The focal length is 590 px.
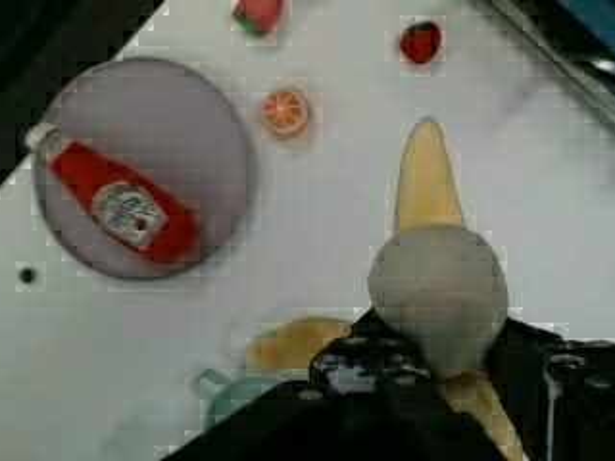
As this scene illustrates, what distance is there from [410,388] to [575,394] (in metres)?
0.036

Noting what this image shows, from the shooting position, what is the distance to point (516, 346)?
14.1cm

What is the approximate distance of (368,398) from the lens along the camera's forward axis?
108 millimetres

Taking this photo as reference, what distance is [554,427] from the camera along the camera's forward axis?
0.123 m

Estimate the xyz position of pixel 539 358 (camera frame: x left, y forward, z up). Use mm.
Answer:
(-51, 129, -28)

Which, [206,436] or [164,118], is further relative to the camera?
[164,118]

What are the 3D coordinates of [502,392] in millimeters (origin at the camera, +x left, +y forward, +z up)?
(-50, 153, -42)

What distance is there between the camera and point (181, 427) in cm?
64.2

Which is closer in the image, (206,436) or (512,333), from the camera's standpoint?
(206,436)

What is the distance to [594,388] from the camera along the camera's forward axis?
111mm

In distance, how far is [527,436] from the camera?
0.449 ft

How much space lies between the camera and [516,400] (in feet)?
0.470

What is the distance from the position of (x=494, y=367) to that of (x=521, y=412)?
1.5cm

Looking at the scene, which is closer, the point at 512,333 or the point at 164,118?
the point at 512,333

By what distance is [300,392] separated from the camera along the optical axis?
4.21 inches

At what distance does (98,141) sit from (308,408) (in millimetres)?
563

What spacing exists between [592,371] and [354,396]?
5.1 centimetres
